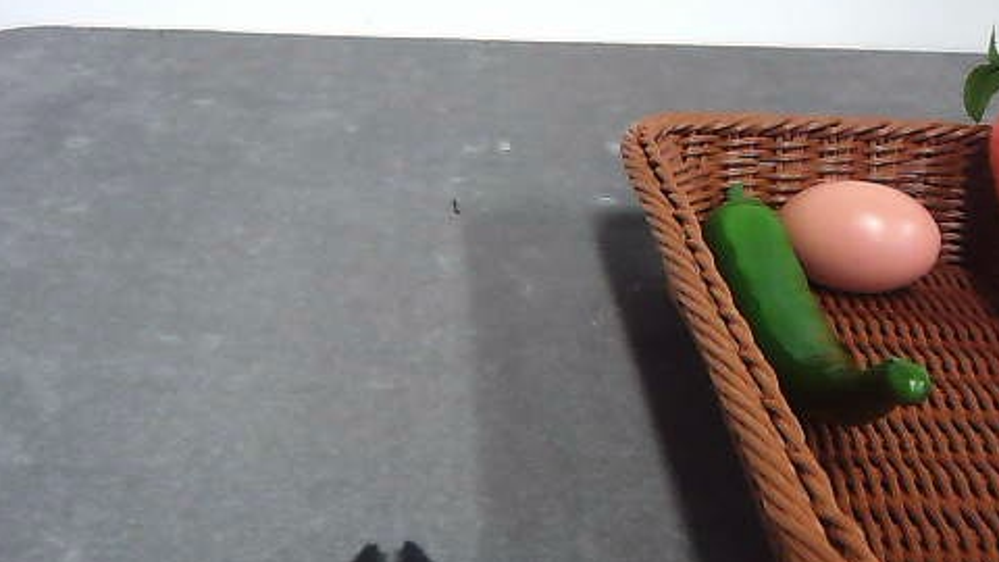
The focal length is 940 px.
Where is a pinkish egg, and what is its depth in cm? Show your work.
Location: (860, 236)
Edge pixels: (839, 182), (892, 288)
Size in pixels = √((892 − 839)² + (288 − 182)²) = 119 px
Real size ≈ 4.8 cm
Distance from the camera = focal length × real size / size in pixels = 940 × 4.8 / 119 = 37.9 cm
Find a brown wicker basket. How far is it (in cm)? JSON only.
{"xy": [793, 531], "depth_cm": 20.4}
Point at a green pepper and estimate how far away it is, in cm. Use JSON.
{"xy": [793, 307], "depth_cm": 32.5}
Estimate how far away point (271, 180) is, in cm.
51.4
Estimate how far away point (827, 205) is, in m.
0.384
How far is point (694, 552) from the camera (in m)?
0.285
